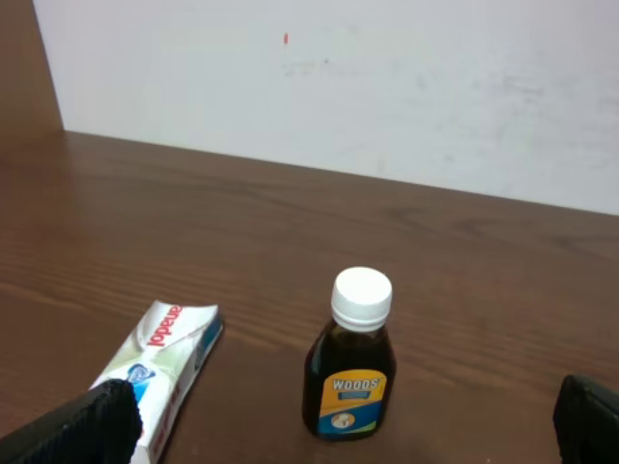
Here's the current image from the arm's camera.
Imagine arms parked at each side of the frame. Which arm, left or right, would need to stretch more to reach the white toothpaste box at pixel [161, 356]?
right
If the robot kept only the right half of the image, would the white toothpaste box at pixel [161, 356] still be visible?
no
